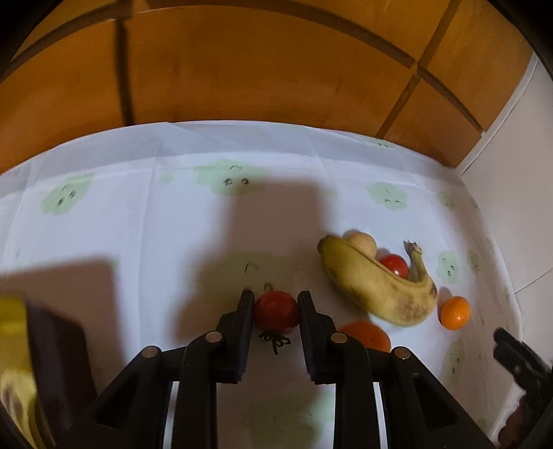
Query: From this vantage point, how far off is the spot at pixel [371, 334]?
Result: 4.1 inches
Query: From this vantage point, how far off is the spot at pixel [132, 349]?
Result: 3.6 inches
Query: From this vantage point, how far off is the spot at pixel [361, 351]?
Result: 2.7 inches
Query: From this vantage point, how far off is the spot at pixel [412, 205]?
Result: 9.3 inches
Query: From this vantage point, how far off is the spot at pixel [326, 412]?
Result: 4.0 inches
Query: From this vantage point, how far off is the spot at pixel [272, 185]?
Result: 7.1 inches
